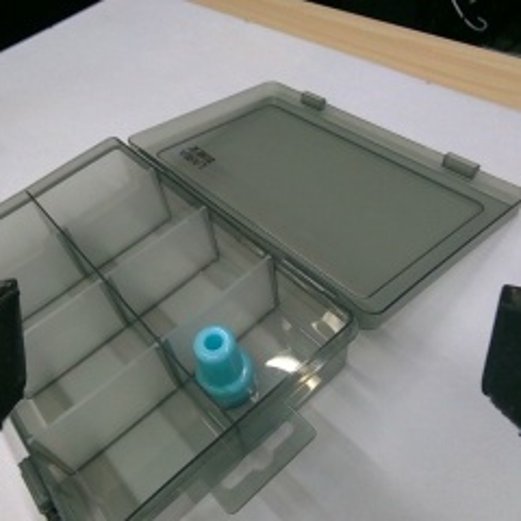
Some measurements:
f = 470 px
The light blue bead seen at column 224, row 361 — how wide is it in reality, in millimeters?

24 millimeters

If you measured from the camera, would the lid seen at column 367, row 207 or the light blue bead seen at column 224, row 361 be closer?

the light blue bead

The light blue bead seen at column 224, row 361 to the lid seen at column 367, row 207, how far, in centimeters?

14 centimeters

